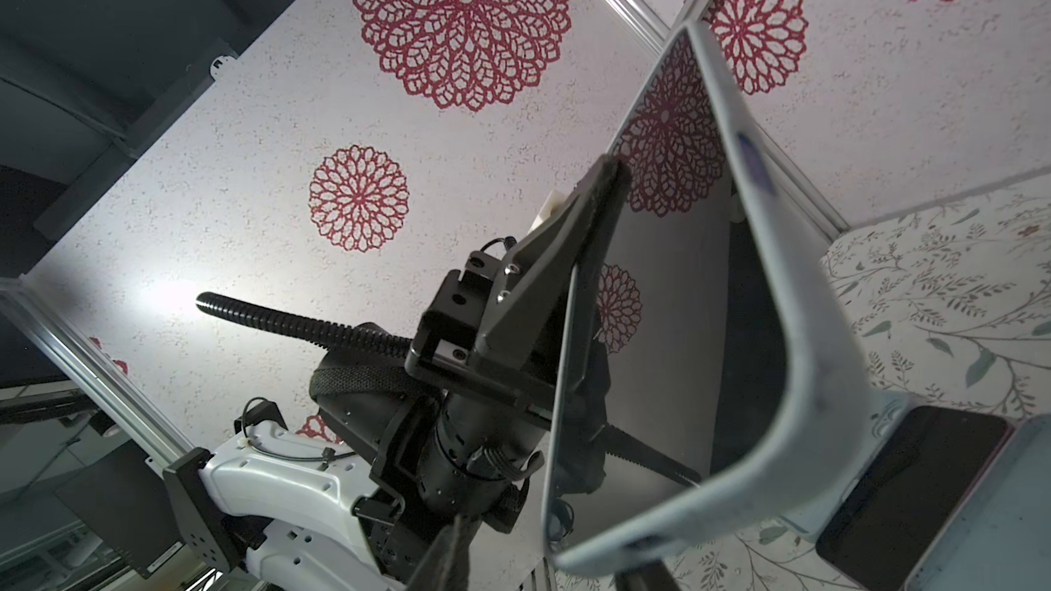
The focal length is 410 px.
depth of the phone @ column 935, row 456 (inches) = 12.1
